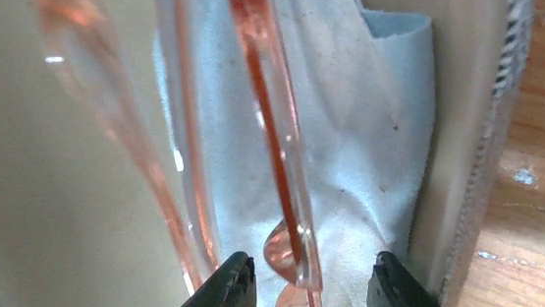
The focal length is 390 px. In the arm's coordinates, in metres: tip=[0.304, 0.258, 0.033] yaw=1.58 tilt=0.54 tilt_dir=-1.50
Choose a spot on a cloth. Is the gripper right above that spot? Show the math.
Cloth: pixel (359, 61)
Where the gripper would land: (333, 237)
Error right in the image ≈ 0.002 m
Error up in the image ≈ 0.048 m
Image right, in the arm's axes = (cos(yaw), sin(yaw)) = (cos(1.58), sin(1.58)) = (-0.009, 1.000)
Image up, in the arm's axes = (-sin(yaw), cos(yaw)) = (-1.000, -0.009)
Move = error right × image right + error up × image up = 0.002 × (-0.009, 1.000) + 0.048 × (-1.000, -0.009) = (-0.048, 0.002) m
New position = tip + move = (0.304, 0.258) + (-0.048, 0.002) = (0.256, 0.260) m
Length of the move = √((-0.048)² + 0.002²) = 0.048 m
Lined up (within 0.02 m)? 0.048 ≥ 0.02, so no
